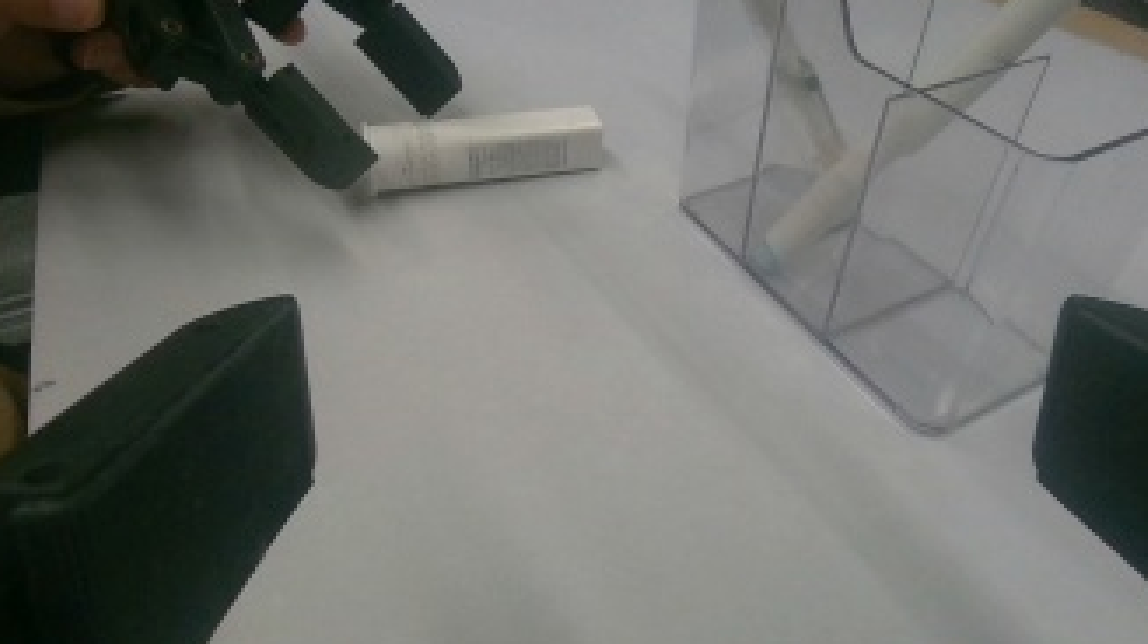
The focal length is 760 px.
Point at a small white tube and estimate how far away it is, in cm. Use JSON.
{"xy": [484, 148], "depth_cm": 28.2}
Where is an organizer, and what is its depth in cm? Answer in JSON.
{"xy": [1009, 162], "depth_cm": 15.3}
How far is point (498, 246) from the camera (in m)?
0.26
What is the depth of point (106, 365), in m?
0.22
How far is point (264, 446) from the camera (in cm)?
7.2
